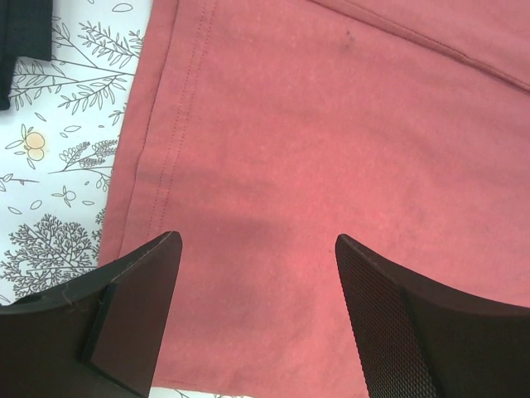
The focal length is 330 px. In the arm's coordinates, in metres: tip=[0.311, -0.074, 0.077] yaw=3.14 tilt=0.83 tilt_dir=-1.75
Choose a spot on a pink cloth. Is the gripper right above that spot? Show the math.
Pink cloth: at (290, 124)
Spot straight below the gripper: (238, 224)
Error right in the image ≈ 0.033 m
Error up in the image ≈ 0.064 m
Image right, in the arm's axes = (cos(yaw), sin(yaw)) = (cos(3.14), sin(3.14)) = (-1.000, 0.002)
Image up, in the arm's axes = (-sin(yaw), cos(yaw)) = (-0.002, -1.000)
Move = error right * image right + error up * image up = 0.033 * (-1.000, 0.002) + 0.064 * (-0.002, -1.000) = (-0.033, -0.064) m
Target = tip + move = (0.311, -0.074) + (-0.033, -0.064) = (0.278, -0.138) m
Length of the move = sqrt((-0.033)^2 + (-0.064)^2) = 0.072 m
Lined up (within 0.02 m)? 0.072 >= 0.02, so no
